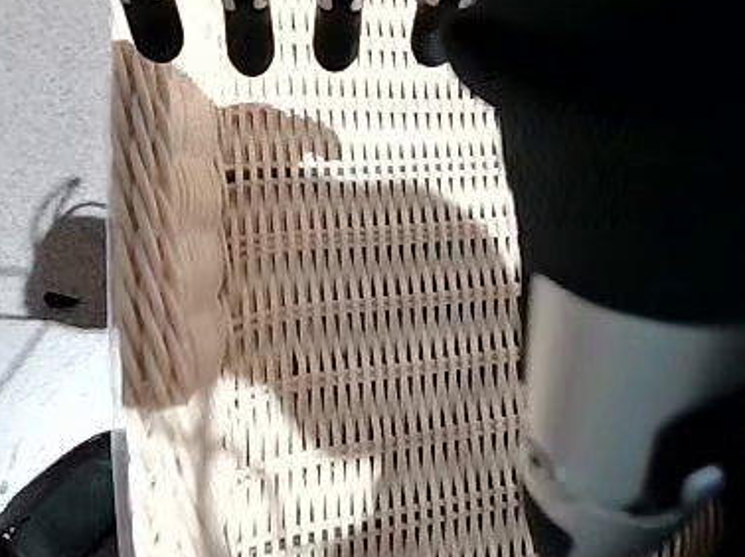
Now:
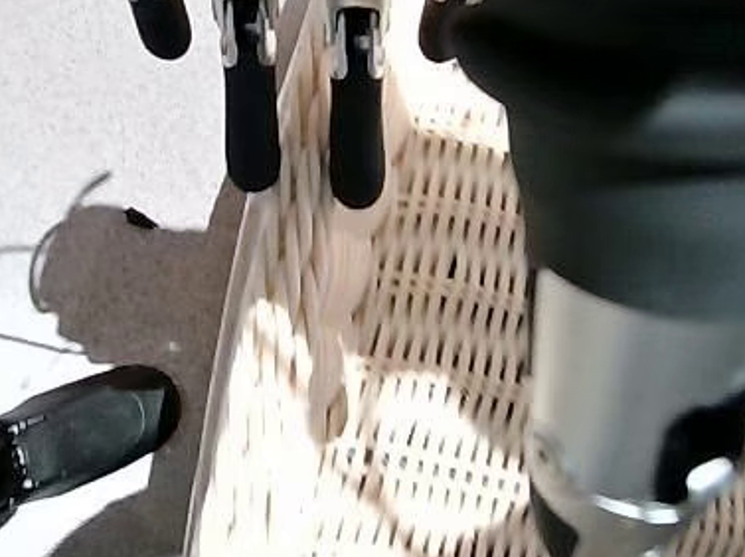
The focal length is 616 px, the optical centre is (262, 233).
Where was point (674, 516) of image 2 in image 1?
on the gripper
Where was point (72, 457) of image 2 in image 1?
[66, 538]
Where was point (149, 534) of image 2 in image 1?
out of view
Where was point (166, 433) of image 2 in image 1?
hidden
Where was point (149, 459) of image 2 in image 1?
hidden
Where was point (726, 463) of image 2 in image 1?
on the gripper
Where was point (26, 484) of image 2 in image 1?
out of view
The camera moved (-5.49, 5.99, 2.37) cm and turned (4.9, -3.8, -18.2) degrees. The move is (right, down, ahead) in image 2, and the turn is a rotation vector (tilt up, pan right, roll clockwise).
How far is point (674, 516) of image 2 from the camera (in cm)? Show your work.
Match in image 1: it moves with the camera, so can't triangulate
Depth ≈ 7.9 cm
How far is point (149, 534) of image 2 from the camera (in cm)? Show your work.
Match in image 1: out of view, so can't triangulate
Depth ≈ 46.1 cm
